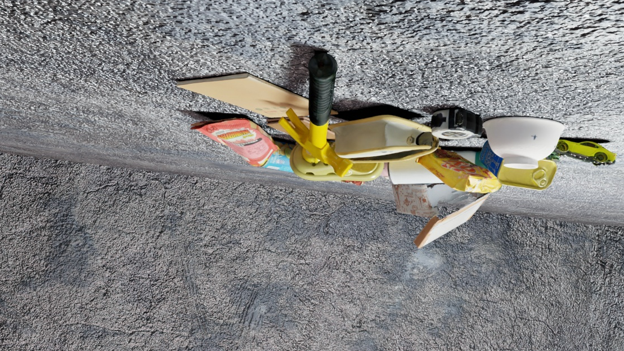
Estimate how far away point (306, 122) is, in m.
0.959
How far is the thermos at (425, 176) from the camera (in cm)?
107.7
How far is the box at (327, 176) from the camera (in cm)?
116.6
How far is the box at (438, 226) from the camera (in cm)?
119.1
